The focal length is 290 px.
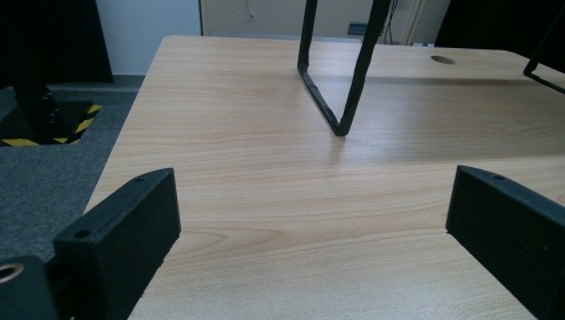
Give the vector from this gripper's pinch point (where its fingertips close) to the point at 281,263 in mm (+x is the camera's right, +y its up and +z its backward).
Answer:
(-10, -62, -82)

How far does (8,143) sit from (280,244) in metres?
1.70

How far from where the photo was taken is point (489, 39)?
1.48 m

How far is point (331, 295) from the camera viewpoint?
0.18m

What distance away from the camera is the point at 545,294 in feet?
0.22

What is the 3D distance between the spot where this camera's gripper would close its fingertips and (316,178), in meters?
0.16

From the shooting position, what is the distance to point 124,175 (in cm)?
24.9

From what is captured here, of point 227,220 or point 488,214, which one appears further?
point 227,220

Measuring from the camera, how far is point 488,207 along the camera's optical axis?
0.08 metres

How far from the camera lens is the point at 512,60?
72.9 centimetres

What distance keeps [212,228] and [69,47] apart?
1.86 metres

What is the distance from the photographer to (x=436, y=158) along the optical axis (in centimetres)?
32.2

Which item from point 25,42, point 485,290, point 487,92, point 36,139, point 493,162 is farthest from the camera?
point 36,139

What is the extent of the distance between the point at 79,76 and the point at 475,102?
195.0cm

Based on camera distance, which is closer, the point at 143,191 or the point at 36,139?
the point at 143,191

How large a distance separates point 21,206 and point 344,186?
1311 millimetres

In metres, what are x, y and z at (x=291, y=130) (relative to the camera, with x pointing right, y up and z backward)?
(0.010, 0.035, -0.339)

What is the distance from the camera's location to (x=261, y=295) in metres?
0.18

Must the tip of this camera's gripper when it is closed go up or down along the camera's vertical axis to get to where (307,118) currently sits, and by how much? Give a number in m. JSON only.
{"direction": "up", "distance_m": 0.061}

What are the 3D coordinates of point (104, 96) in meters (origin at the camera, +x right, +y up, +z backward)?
(-1.113, 0.398, -1.795)

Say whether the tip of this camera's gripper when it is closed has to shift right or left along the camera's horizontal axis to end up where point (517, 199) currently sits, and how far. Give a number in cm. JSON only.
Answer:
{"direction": "right", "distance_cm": 4.9}

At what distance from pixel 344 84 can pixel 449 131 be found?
6.86 inches

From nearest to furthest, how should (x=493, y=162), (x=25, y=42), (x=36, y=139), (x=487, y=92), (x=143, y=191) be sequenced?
(x=143, y=191), (x=493, y=162), (x=487, y=92), (x=25, y=42), (x=36, y=139)

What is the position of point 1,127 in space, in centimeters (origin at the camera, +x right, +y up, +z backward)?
(-138.7, 16.3, -142.1)

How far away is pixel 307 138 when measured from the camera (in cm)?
32.8

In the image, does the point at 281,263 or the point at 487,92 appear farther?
the point at 487,92

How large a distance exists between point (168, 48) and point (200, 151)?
34.1 centimetres
